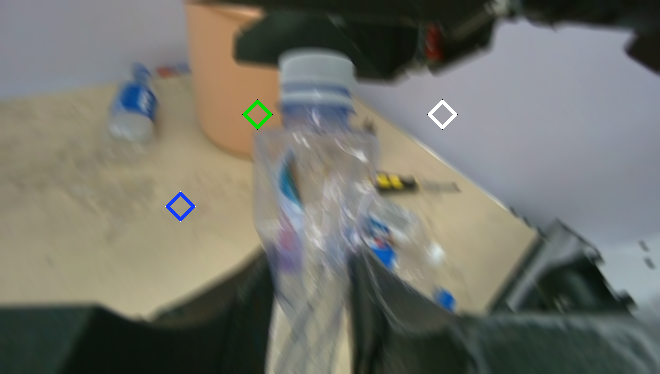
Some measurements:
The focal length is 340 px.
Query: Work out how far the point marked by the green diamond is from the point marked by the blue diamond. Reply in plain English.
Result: The actual distance between the point marked by the green diamond and the point marked by the blue diamond is close to 17.0 centimeters.
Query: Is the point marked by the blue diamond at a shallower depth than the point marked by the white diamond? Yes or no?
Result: Yes.
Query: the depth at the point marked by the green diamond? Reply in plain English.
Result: From the lens, the point marked by the green diamond is about 49.7 centimeters away.
